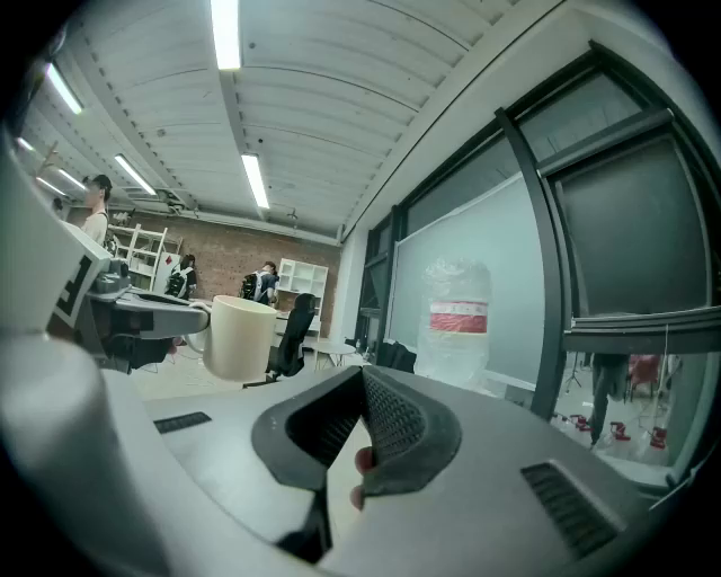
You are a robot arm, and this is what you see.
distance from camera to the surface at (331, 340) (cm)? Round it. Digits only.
326

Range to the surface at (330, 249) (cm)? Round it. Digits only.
382

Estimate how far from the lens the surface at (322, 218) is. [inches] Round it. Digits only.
135

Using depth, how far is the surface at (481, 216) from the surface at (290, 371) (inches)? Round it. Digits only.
84

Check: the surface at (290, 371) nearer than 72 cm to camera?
No

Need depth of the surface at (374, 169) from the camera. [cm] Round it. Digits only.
201

